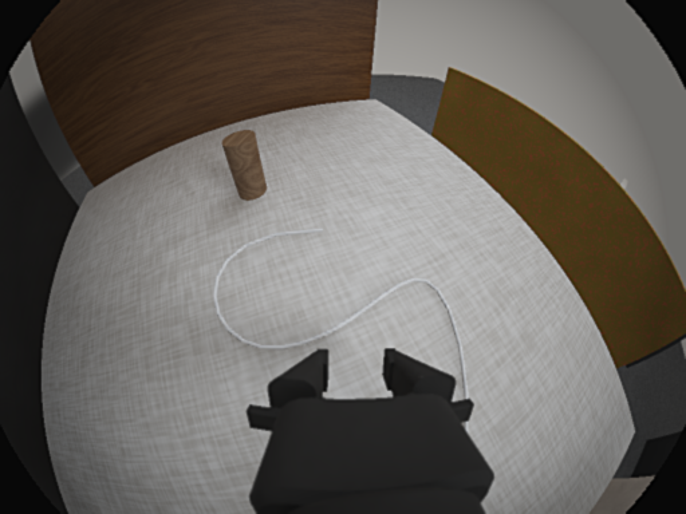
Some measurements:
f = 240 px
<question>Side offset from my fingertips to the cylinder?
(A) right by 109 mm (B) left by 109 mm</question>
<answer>B</answer>
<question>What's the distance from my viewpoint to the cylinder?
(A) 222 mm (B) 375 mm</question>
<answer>A</answer>
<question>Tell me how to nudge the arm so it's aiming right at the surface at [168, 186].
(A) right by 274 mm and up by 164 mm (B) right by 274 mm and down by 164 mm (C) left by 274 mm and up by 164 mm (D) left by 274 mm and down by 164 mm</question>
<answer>C</answer>
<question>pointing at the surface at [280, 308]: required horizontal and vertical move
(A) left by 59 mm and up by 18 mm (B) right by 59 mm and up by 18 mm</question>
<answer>A</answer>
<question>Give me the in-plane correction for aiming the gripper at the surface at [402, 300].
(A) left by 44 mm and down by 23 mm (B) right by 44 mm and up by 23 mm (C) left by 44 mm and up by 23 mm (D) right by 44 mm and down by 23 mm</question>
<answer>B</answer>
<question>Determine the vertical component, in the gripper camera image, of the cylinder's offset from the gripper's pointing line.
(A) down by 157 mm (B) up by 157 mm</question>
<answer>B</answer>
